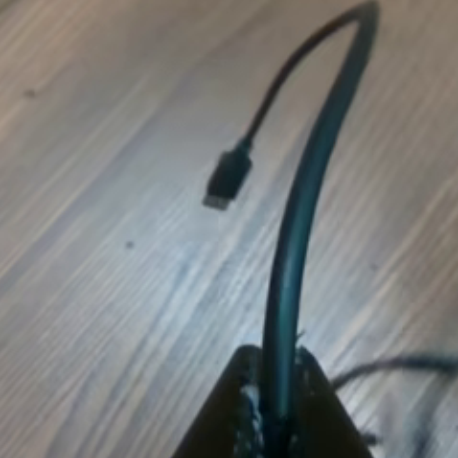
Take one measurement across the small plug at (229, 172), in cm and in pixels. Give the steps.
Physical size ≈ 5.7 cm
Edge pixels: (212, 207), (244, 143)
Size in pixels = √((244 - 212)² + (207 - 143)²) = 72 px
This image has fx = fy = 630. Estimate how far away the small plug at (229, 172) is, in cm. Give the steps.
Distance from the camera = focal length · physical size / size in pixels = 630 · 5.7 / 72 = 49.9 cm
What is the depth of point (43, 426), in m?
0.411
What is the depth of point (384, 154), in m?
0.506
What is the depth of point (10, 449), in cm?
40.4
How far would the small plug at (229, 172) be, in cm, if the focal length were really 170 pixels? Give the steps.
Distance from the camera = focal length · physical size / size in pixels = 170 · 5.7 / 72 = 13.5 cm
